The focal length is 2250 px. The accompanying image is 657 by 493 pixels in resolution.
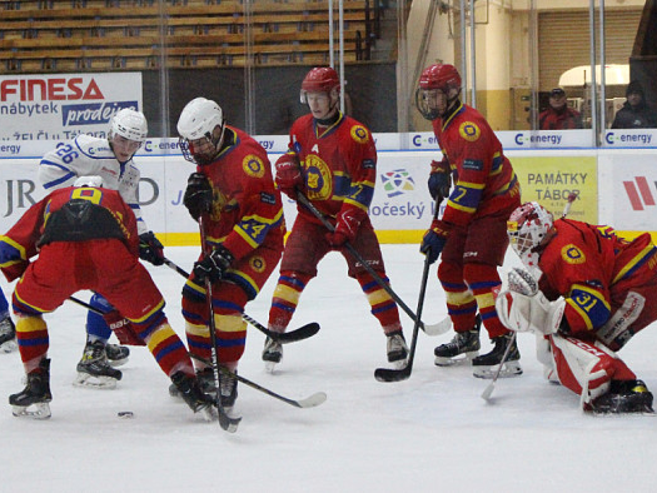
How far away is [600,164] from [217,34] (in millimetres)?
4155

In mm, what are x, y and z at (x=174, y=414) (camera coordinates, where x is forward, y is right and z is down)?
(7376, -505, 552)

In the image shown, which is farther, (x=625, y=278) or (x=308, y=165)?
(x=308, y=165)

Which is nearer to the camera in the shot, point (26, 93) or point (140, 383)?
point (140, 383)

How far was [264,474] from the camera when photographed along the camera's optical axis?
19.5 feet

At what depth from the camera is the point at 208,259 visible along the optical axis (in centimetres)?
713

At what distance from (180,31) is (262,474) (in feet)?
42.6

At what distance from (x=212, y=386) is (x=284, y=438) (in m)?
0.87

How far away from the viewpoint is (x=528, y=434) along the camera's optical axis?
6688mm

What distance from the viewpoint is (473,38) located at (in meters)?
17.8

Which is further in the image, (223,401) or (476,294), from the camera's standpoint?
(476,294)

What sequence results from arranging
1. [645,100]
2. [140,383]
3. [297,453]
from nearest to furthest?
[297,453], [140,383], [645,100]

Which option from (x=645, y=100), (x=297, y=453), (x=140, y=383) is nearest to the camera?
(x=297, y=453)

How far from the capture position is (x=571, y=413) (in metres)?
7.17

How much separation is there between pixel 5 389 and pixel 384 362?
1653 mm

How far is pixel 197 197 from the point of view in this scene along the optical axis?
7400mm

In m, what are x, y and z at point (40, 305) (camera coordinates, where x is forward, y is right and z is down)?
(6.83, -0.87, 0.18)

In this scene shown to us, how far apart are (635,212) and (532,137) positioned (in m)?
1.93

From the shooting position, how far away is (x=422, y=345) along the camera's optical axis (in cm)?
975

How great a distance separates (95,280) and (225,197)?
0.90 metres

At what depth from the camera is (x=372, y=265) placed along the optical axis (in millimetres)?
8853

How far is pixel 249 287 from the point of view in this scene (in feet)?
24.4

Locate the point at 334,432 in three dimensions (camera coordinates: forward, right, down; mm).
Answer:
(6856, 19, 566)
